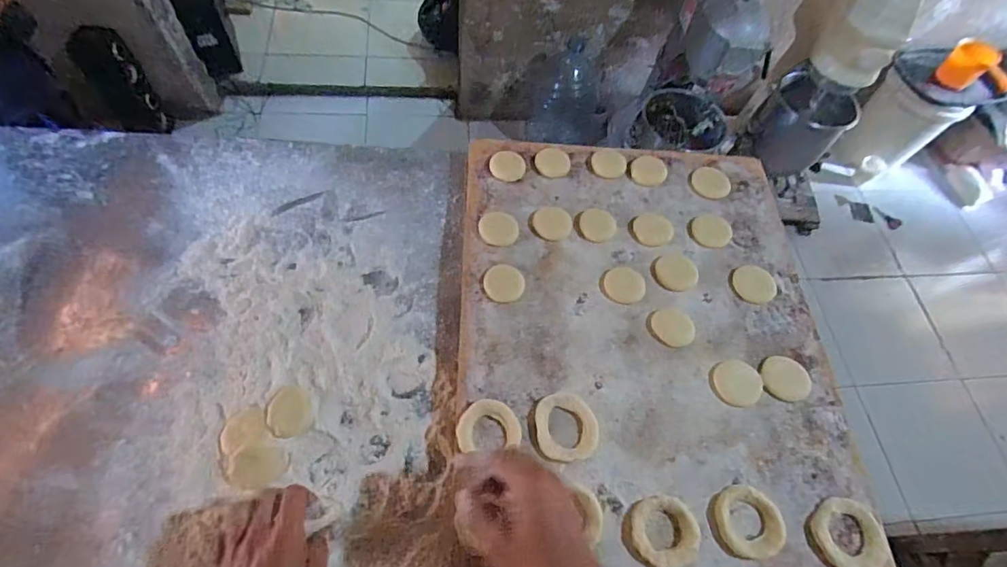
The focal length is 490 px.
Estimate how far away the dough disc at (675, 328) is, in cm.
55.6
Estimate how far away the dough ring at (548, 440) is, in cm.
49.2
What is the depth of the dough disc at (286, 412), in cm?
49.3
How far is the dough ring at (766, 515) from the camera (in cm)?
45.9
